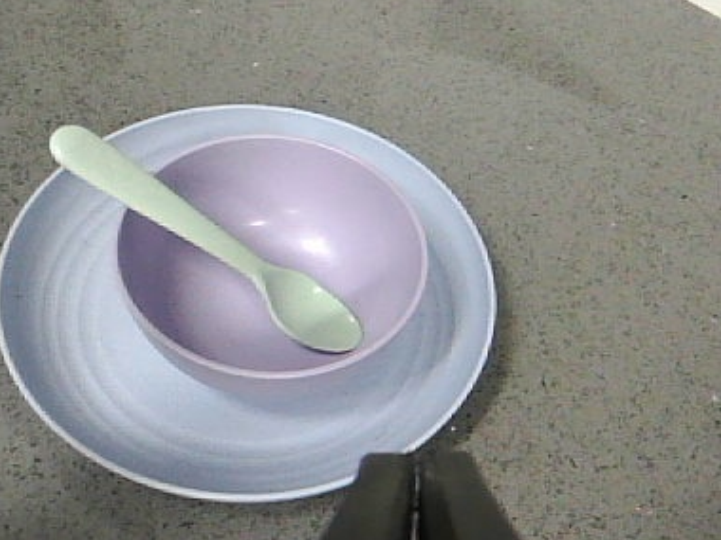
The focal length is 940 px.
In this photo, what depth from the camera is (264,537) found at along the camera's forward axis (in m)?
0.38

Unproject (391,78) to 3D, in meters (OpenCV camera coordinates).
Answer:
(0.019, -0.115, 0.564)

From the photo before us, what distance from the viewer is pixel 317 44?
575 millimetres

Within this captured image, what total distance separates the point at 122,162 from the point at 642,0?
410mm

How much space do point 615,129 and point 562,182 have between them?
0.206 ft

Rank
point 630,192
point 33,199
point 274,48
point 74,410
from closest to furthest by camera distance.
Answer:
1. point 74,410
2. point 33,199
3. point 630,192
4. point 274,48

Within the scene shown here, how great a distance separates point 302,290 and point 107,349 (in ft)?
0.29

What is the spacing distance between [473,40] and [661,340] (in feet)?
0.78

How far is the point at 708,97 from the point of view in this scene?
587mm

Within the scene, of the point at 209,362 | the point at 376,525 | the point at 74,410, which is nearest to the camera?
the point at 376,525

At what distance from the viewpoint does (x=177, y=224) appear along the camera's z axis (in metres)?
0.40

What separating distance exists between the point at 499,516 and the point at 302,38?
510 mm

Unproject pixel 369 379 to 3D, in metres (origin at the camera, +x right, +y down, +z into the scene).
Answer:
(0.004, 0.049, 0.421)

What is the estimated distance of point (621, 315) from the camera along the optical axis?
0.47 metres

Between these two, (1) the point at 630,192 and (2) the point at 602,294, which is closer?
(2) the point at 602,294

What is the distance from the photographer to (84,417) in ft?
1.27

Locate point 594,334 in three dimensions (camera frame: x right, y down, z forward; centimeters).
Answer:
(11.6, 3.2, 45.8)

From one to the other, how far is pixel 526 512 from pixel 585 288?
132 millimetres

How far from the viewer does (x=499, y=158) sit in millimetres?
531

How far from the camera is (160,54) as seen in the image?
554 millimetres

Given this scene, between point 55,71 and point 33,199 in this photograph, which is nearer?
point 33,199

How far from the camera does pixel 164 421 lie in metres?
0.40

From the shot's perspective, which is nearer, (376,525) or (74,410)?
(376,525)
